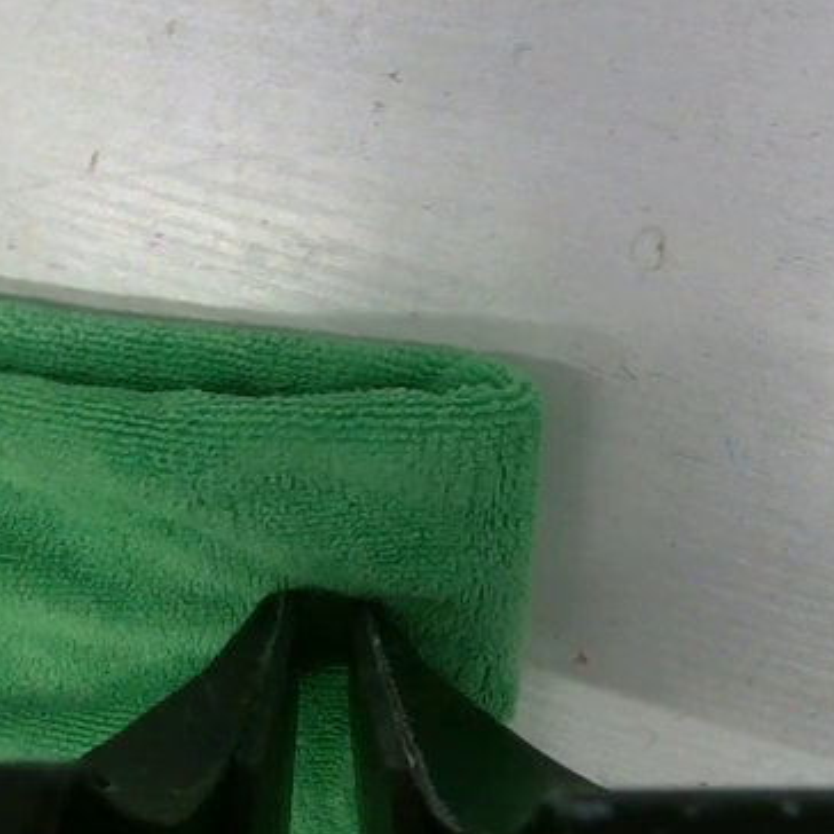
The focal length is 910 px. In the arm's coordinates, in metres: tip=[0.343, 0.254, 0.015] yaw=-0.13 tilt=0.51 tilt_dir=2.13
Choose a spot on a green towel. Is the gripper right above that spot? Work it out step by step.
Green towel: at (37, 516)
Spot straight below the gripper: (321, 615)
Offset right in the picture ~ -0.049 m
Offset up in the picture ~ 0.013 m
Picture right, in the arm's axes = (cos(yaw), sin(yaw)) = (cos(-0.13), sin(-0.13)) = (0.992, -0.130)
Picture up, in the arm's axes = (-sin(yaw), cos(yaw)) = (0.130, 0.992)
Move = offset right * picture right + offset up * picture up = -0.049 * (0.992, -0.130) + 0.013 * (0.130, 0.992) = (-0.047, 0.019) m
New position = tip + move = (0.343, 0.254) + (-0.047, 0.019) = (0.296, 0.273) m
Length of the move = sqrt((-0.047)**2 + 0.019**2) = 0.051 m
Lined up (within 0.02 m)? 0.051 >= 0.02, so no
